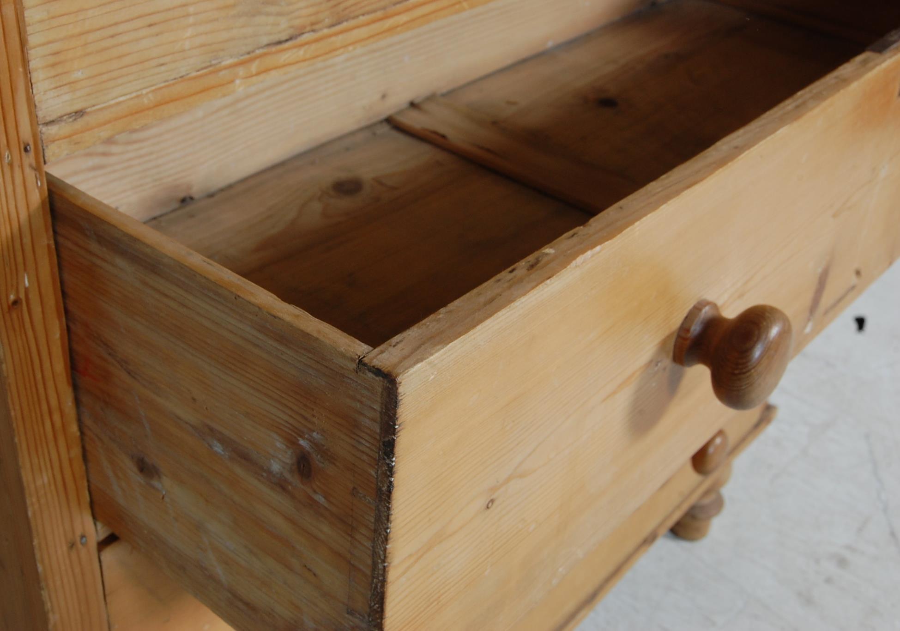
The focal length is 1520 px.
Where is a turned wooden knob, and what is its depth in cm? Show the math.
Pixel: (737, 350)
Edge pixels: (679, 329), (784, 368)
Apparent size = sqrt((784 - 679)**2 + (368 - 329)**2) = 112 px
Actual size ~ 5.0 cm
Distance = focal length * actual size / apparent size = 1520 * 5.0 / 112 = 67.9 cm
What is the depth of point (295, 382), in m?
0.558
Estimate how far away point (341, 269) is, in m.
0.714
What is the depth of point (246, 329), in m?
0.565
